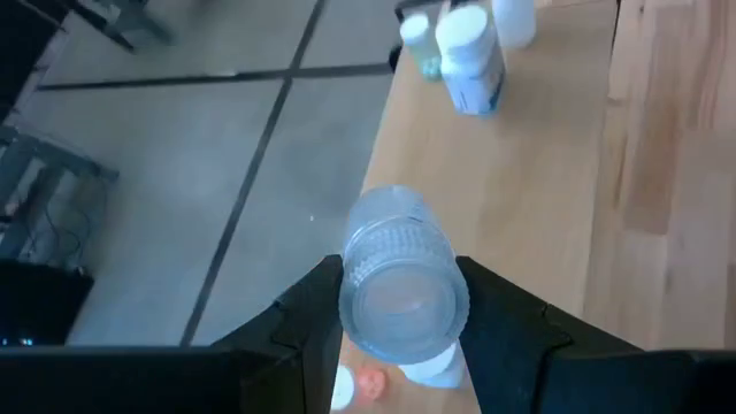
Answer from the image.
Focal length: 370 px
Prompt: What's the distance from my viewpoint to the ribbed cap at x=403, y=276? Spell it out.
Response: Nine centimetres.

